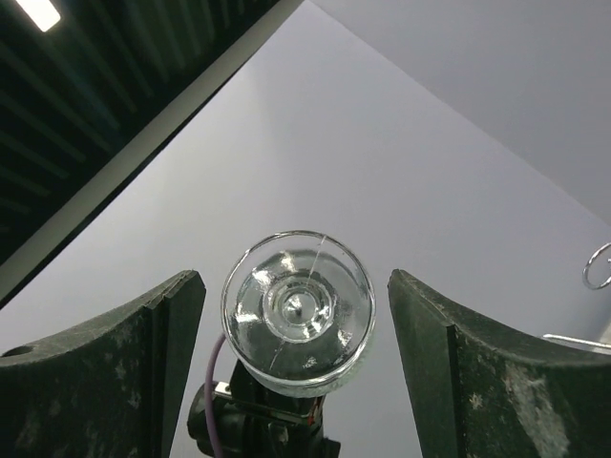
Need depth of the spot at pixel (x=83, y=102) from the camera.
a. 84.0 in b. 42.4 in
a. 84.0 in

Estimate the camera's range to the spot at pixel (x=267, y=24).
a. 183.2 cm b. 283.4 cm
b. 283.4 cm

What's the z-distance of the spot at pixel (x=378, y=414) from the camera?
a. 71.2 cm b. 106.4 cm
a. 71.2 cm

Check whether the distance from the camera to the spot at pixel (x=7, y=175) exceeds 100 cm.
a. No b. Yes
b. Yes

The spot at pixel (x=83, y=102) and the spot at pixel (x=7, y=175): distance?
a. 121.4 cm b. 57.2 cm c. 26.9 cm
b. 57.2 cm

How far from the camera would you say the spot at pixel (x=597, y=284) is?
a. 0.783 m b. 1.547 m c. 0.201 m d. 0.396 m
a. 0.783 m

